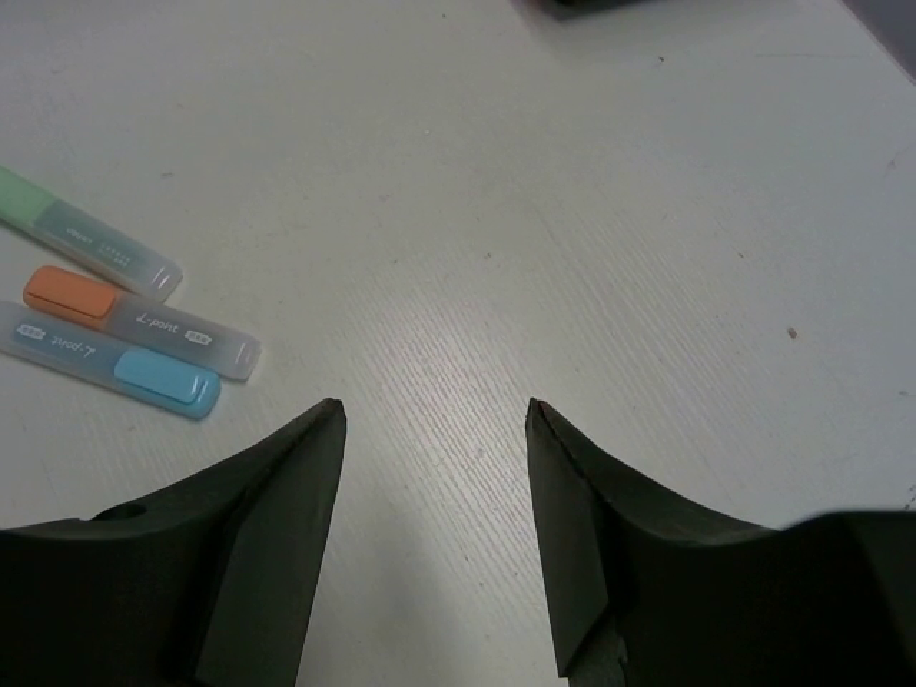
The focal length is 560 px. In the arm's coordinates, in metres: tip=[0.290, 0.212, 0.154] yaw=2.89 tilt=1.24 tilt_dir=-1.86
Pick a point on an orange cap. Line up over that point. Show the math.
Orange cap: at (72, 296)
Going straight down, the gripper lands at: (410, 480)
Gap right in the image ~ -0.171 m
Gap up in the image ~ 0.081 m
Image right, in the arm's axes = (cos(yaw), sin(yaw)) = (cos(2.89), sin(2.89)) = (-0.969, 0.249)
Image up, in the arm's axes = (-sin(yaw), cos(yaw)) = (-0.249, -0.969)
Move = gap right * image right + gap up * image up = -0.171 * (-0.969, 0.249) + 0.081 * (-0.249, -0.969) = (0.146, -0.121) m
Target = tip + move = (0.290, 0.212) + (0.146, -0.121) = (0.436, 0.091) m
Length of the move = sqrt(0.146**2 + (-0.121)**2) = 0.190 m
Lined up to begin with (within 0.02 m)? 0.190 >= 0.02, so no
